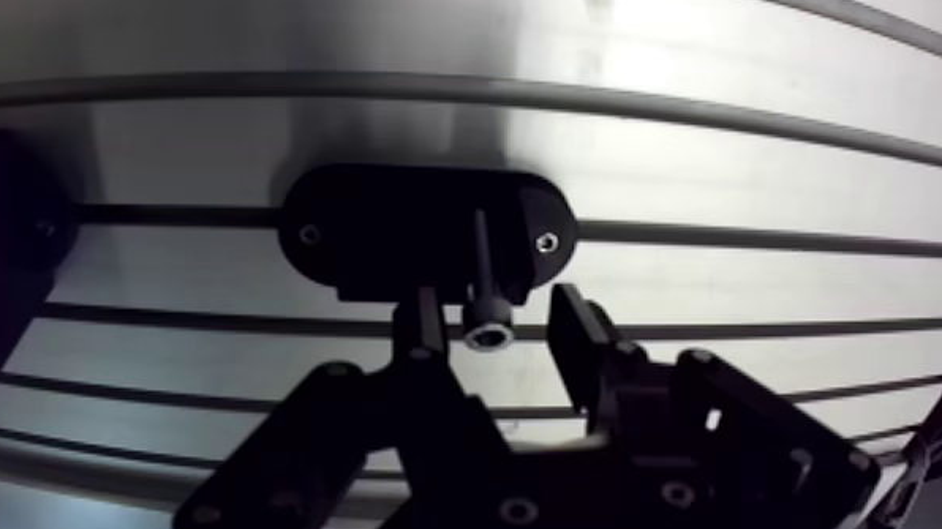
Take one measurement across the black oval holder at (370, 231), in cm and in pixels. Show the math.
Actual size ~ 10.5 cm
Edges: (277, 229), (578, 239)
Size in pixels = sqrt((578 - 277)**2 + (239 - 229)**2) = 301 px
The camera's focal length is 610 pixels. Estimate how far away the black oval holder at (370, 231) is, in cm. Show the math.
Depth = focal length * actual size / size in pixels = 610 * 10.5 / 301 = 21.3 cm
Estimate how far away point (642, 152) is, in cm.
19.8
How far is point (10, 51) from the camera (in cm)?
17.7
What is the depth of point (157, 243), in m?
0.221
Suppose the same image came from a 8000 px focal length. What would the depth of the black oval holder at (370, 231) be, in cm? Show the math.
Depth = focal length * actual size / size in pixels = 8000 * 10.5 / 301 = 279.1 cm
